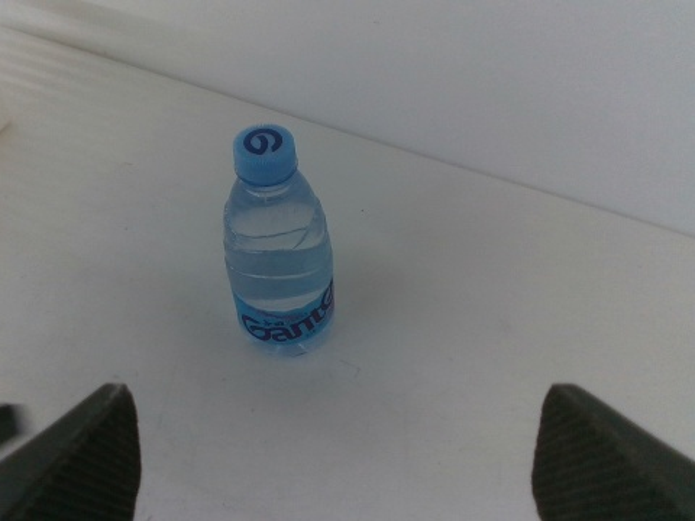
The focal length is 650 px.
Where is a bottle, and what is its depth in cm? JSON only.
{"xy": [277, 238], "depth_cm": 35.7}
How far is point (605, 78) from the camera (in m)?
0.451
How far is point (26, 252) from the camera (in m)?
0.505
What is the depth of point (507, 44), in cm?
46.6
